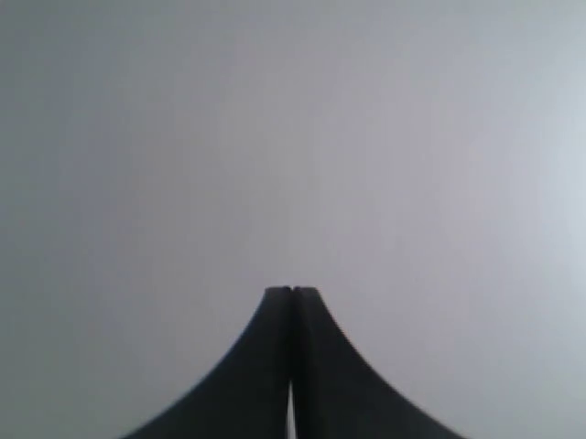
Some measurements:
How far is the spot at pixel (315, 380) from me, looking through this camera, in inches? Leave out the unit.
2.9

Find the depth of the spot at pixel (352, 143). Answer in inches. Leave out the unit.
15.8

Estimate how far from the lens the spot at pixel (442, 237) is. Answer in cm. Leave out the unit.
39.9

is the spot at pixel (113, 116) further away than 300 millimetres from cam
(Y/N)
Y

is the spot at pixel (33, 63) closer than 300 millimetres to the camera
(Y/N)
N

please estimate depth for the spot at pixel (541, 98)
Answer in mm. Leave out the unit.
406

